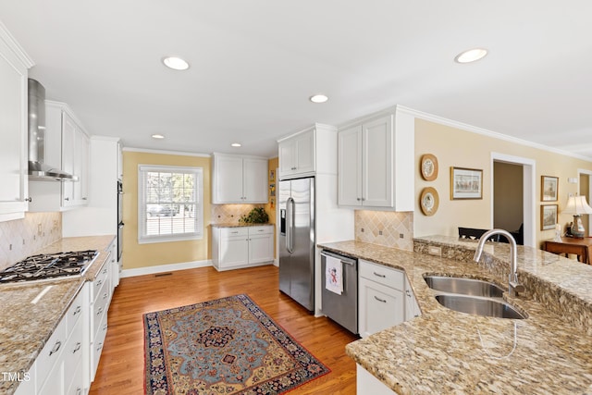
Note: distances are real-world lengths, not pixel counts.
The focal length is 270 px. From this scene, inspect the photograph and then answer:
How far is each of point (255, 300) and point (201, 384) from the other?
1739 millimetres

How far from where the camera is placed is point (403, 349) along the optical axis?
0.99 metres

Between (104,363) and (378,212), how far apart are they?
312 centimetres

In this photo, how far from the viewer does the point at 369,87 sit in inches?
84.7

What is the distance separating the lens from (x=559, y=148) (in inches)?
189

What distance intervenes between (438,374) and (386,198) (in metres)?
2.02

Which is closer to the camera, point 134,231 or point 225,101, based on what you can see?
point 225,101

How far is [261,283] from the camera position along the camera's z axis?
180 inches

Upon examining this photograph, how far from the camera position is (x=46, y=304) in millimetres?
1449

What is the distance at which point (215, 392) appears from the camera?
2012 millimetres

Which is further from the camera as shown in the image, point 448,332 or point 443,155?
point 443,155

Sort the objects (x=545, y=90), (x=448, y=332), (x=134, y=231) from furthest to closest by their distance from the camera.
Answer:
(x=134, y=231)
(x=545, y=90)
(x=448, y=332)

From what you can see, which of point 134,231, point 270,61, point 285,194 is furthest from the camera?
point 134,231

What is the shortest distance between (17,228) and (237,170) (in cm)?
365

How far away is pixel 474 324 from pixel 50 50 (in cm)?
275

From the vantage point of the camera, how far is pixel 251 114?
2.87 meters

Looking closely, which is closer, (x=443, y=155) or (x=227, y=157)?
(x=443, y=155)

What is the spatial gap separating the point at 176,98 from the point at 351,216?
2466 millimetres

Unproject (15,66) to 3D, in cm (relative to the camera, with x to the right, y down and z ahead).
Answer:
(-167, -78, 159)

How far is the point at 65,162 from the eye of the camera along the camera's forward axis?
2539mm

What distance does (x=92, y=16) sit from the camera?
1309 millimetres

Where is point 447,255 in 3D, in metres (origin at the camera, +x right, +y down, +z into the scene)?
(1.40, 0.54, 2.48)

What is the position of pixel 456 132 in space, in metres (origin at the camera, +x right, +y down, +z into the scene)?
(1.93, -0.78, 3.21)
